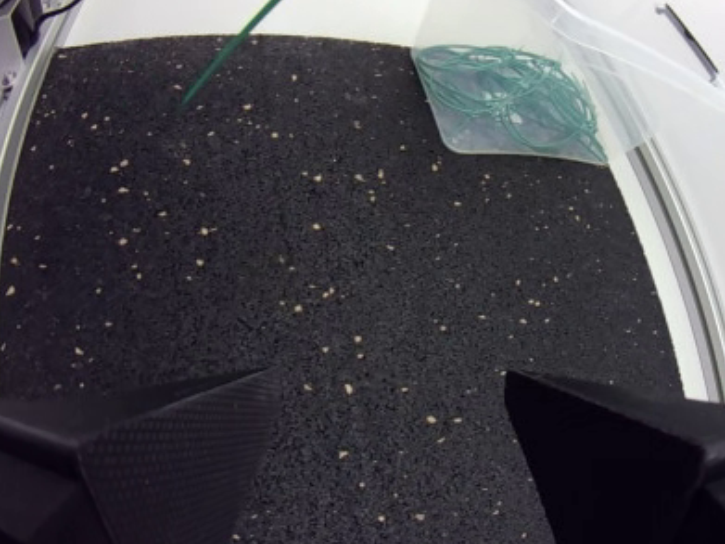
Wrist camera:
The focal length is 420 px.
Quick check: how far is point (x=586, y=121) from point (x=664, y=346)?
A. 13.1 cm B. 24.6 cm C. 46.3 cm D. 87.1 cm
B
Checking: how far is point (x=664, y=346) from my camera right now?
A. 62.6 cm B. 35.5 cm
B
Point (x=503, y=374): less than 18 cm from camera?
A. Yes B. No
B
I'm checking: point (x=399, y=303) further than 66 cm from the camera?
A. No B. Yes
A
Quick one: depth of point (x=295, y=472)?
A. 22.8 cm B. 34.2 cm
A
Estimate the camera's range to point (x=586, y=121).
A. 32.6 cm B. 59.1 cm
A
